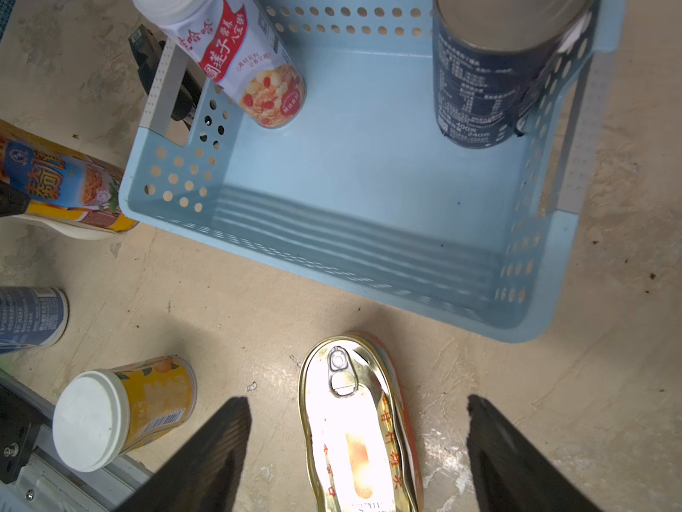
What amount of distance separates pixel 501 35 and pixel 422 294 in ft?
0.52

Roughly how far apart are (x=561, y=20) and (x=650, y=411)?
22.6cm

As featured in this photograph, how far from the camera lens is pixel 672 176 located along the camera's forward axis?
186 millimetres

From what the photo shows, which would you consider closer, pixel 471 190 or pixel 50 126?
pixel 471 190

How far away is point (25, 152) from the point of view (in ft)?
0.80

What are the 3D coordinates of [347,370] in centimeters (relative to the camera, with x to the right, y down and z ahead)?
(0.5, 7.5, 20.3)

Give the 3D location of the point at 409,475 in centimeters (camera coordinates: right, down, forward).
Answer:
(4.4, 13.0, 18.2)

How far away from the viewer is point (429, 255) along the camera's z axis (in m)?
0.23

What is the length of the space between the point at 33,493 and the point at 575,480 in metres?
0.52

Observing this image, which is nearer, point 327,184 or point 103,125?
point 327,184

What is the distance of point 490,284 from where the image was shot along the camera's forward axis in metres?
0.21

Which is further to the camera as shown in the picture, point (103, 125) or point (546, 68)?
point (103, 125)

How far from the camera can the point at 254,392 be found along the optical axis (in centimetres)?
27.0

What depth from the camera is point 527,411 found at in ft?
0.65

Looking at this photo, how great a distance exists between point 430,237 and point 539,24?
0.14m

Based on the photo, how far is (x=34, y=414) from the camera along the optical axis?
1.139 feet

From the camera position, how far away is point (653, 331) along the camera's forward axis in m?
0.18

